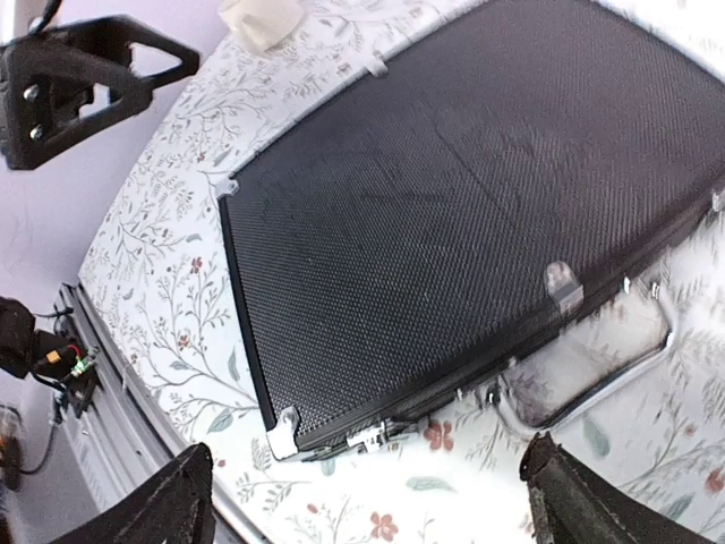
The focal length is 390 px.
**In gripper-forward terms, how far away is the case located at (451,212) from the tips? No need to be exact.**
10 cm

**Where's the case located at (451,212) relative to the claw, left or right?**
right

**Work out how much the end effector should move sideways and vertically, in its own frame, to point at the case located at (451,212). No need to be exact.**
right by 4 cm, then up by 4 cm

